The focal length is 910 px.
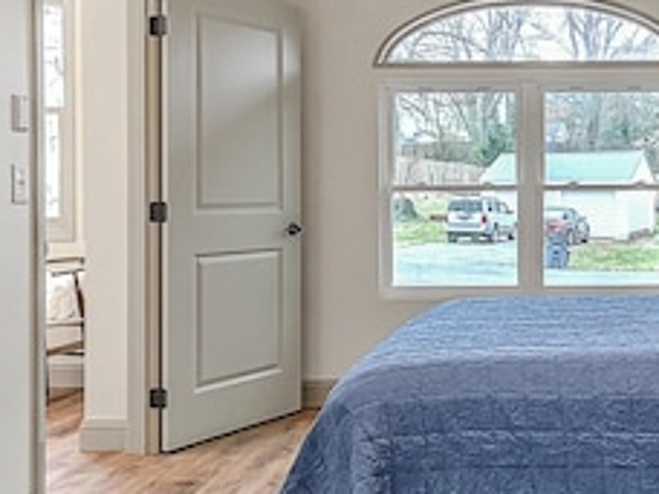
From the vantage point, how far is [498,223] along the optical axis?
4672 millimetres

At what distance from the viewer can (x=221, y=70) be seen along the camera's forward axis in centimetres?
431

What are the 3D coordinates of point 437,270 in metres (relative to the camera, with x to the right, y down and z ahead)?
(0.58, 0.12, 4.75)

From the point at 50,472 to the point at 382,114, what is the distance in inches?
84.8

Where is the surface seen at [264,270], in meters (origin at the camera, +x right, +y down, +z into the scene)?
(-0.27, 0.10, 4.55)

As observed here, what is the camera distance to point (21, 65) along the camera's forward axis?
3188 mm

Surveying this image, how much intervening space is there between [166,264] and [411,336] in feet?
6.68

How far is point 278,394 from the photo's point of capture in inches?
183

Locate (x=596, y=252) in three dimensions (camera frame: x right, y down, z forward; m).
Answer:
(1.38, 0.03, 4.55)

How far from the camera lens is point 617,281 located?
4.53m

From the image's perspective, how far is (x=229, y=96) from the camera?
14.3 feet

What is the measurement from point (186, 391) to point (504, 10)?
2375 millimetres

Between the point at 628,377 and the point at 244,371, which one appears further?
the point at 244,371

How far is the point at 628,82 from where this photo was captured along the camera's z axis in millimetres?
4384

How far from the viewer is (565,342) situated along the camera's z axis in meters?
2.10

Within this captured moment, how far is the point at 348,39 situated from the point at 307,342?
157cm

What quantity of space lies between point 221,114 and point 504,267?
1578 millimetres

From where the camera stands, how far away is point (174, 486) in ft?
12.3

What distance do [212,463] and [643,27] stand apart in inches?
113

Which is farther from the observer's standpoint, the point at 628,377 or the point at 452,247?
the point at 452,247
